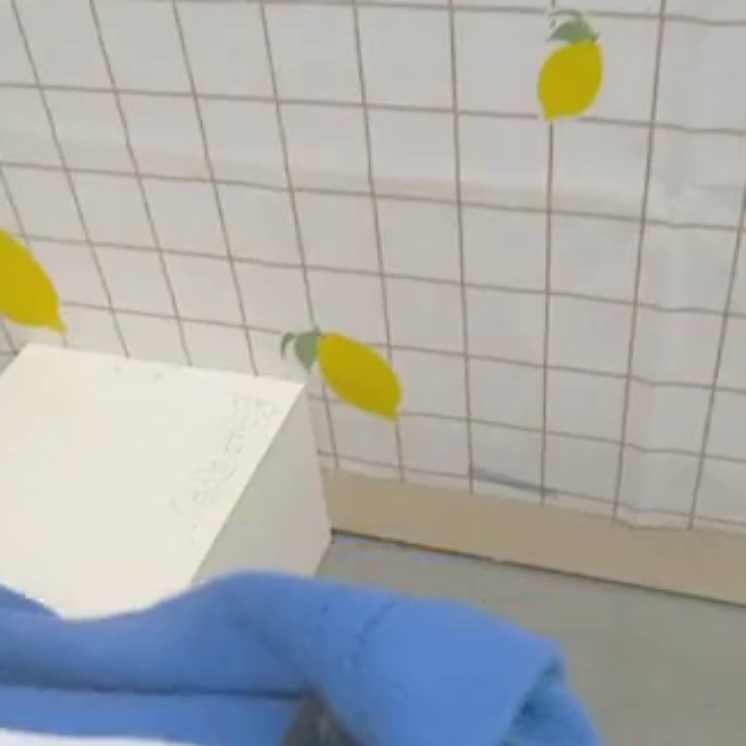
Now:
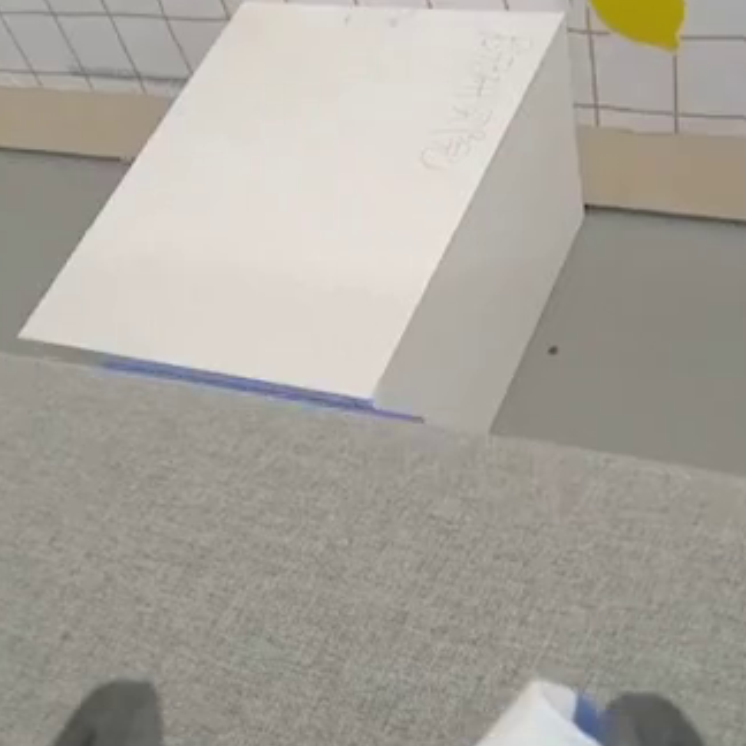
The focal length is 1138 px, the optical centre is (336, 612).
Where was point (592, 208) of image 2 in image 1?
[337, 532]
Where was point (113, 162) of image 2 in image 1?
out of view
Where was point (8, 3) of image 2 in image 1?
out of view
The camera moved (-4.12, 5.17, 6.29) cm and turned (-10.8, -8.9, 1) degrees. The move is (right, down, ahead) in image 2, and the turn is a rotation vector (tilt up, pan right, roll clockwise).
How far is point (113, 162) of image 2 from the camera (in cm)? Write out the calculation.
In image 1: out of view, so can't triangulate
Estimated depth ≈ 94.1 cm
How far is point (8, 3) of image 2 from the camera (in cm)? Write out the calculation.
In image 1: out of view, so can't triangulate
Estimated depth ≈ 83.0 cm
